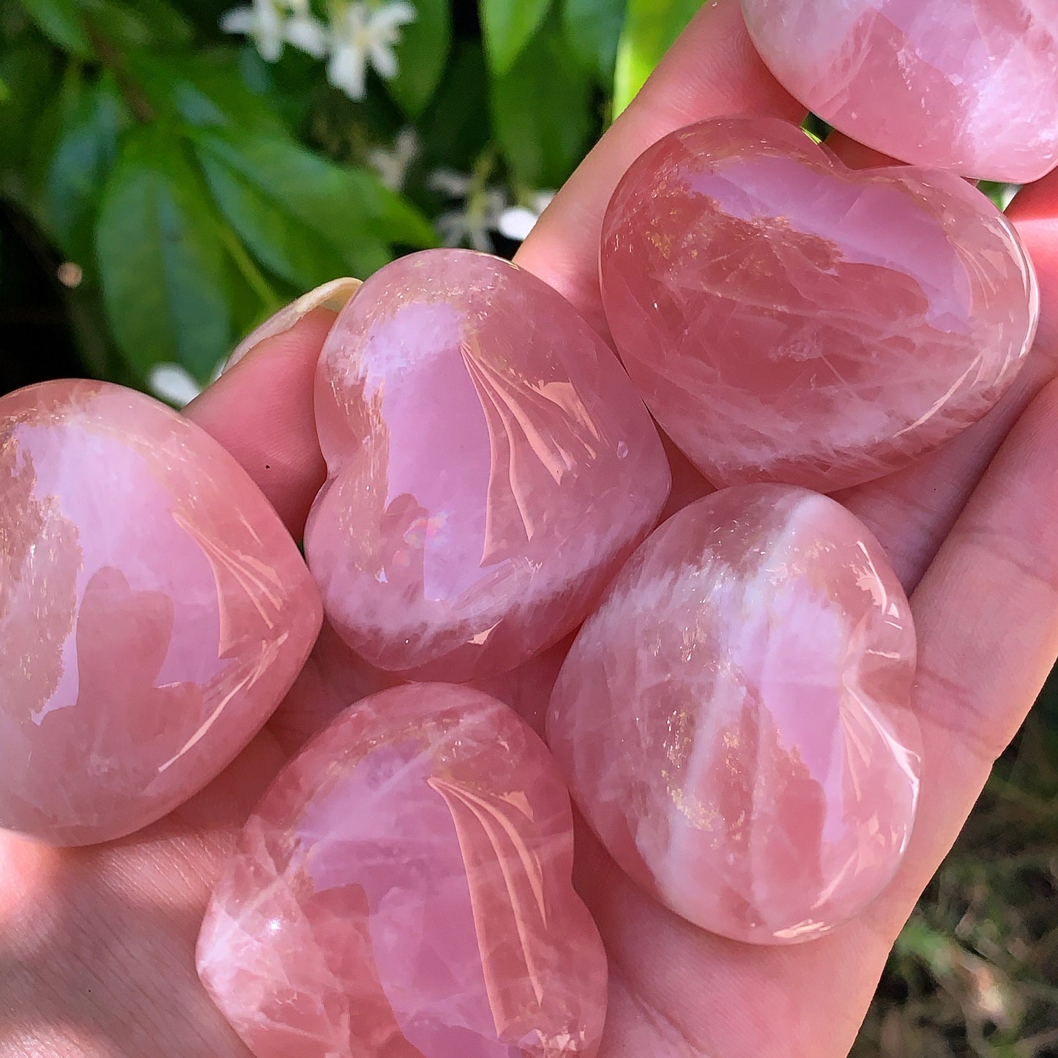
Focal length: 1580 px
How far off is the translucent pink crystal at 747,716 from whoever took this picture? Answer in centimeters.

Approximately 16.2 cm

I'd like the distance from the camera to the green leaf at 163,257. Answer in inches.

Approximately 8.3 in

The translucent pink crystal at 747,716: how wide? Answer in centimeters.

Approximately 4.7 cm

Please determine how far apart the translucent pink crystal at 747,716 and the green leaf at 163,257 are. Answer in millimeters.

Approximately 103 mm

